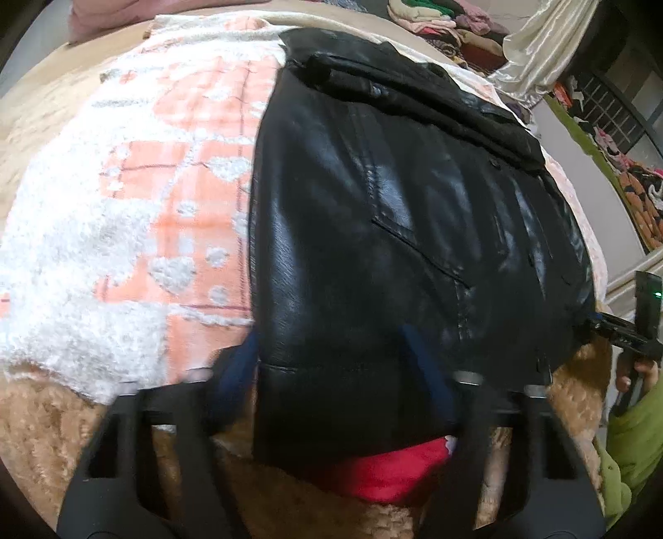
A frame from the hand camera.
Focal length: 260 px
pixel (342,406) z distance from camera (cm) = 9.2
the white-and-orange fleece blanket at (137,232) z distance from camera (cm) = 9.6
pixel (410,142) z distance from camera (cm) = 17.3
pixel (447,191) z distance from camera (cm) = 16.1
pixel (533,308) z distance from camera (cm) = 15.7
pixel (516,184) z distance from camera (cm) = 22.9
